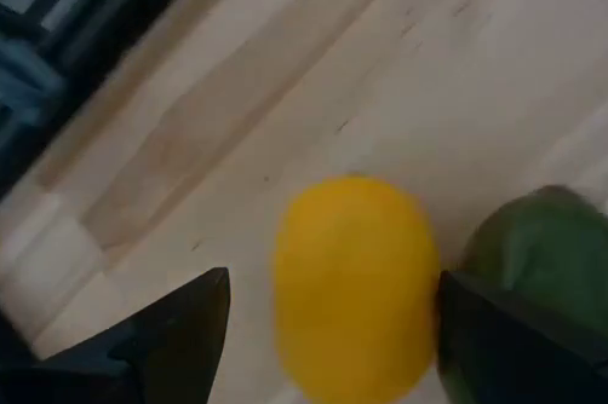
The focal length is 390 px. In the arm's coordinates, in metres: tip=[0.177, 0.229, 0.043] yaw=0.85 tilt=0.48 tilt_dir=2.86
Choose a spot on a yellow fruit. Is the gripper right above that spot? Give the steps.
Yellow fruit: at (355, 261)
Where the gripper would land: (342, 289)
Gap right in the picture ~ 0.004 m
Gap up in the picture ~ 0.008 m
Picture right, in the arm's axes = (cos(yaw), sin(yaw)) = (cos(0.85), sin(0.85)) = (0.660, 0.751)
Picture up, in the arm's axes = (-sin(yaw), cos(yaw)) = (-0.751, 0.660)
Move = gap right * picture right + gap up * picture up = 0.004 * (0.660, 0.751) + 0.008 * (-0.751, 0.660) = (-0.003, 0.008) m
Target = tip + move = (0.177, 0.229) + (-0.003, 0.008) = (0.174, 0.237) m
Distance to move = sqrt((-0.003)**2 + 0.008**2) = 0.009 m
Lined up (within 0.02 m)? 0.009 < 0.02, so yes
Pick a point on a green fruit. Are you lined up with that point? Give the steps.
Green fruit: at (551, 252)
Where the gripper would land: (342, 289)
Gap right in the picture ~ 0.055 m
Gap up in the picture ~ 0.010 m
Picture right, in the arm's axes = (cos(yaw), sin(yaw)) = (cos(0.85), sin(0.85)) = (0.660, 0.751)
Picture up, in the arm's axes = (-sin(yaw), cos(yaw)) = (-0.751, 0.660)
Move = gap right * picture right + gap up * picture up = 0.055 * (0.660, 0.751) + 0.010 * (-0.751, 0.660) = (0.029, 0.048) m
Target = tip + move = (0.177, 0.229) + (0.029, 0.048) = (0.206, 0.277) m
Distance to move = sqrt(0.029**2 + 0.048**2) = 0.056 m
Lined up (within 0.02 m)? 0.056 >= 0.02, so no
